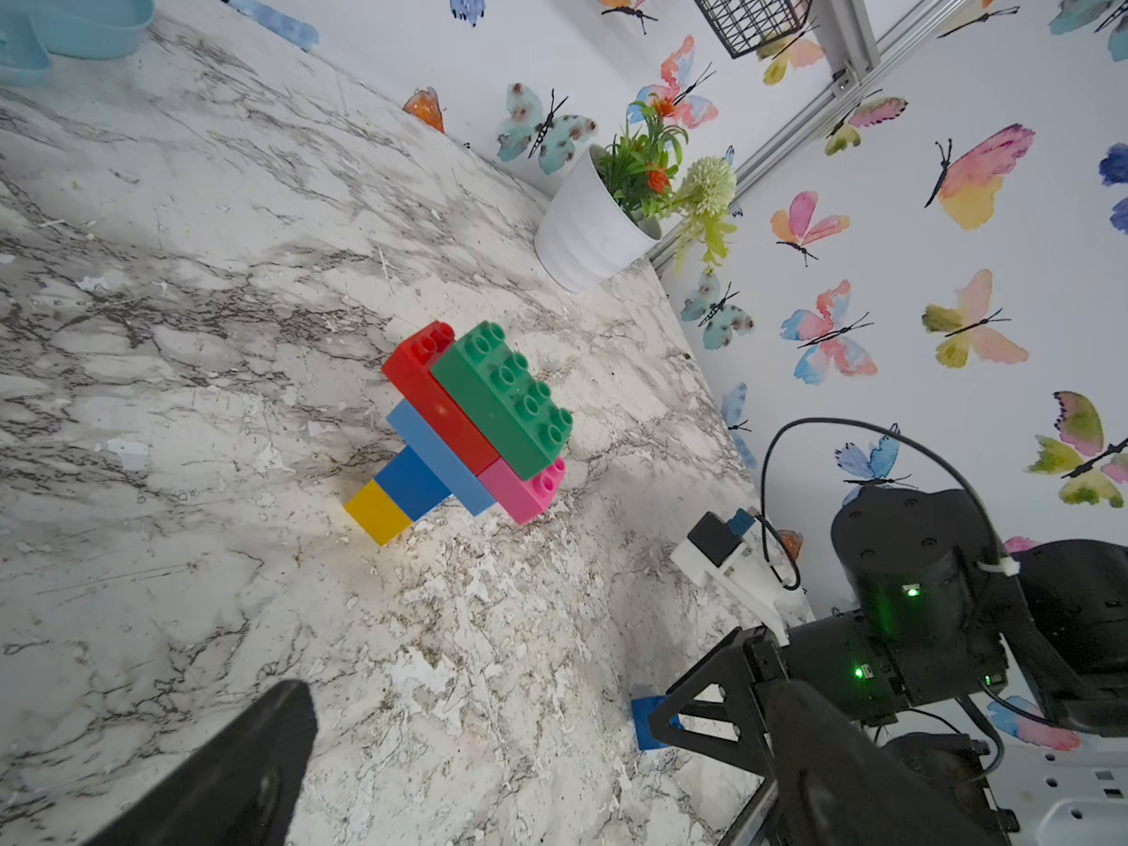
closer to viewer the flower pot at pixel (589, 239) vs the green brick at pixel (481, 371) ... green brick
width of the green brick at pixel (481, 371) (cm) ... 3.3
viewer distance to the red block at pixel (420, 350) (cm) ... 20.6
